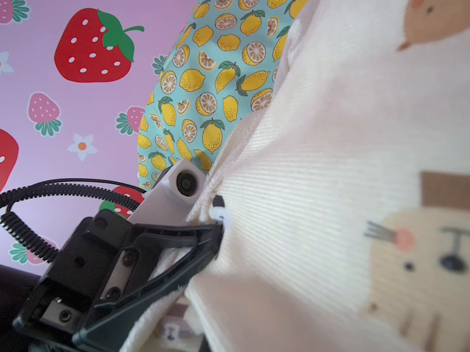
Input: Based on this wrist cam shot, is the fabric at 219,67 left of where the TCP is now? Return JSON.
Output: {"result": true}
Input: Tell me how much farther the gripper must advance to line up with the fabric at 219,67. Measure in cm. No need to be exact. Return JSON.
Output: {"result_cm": 30}
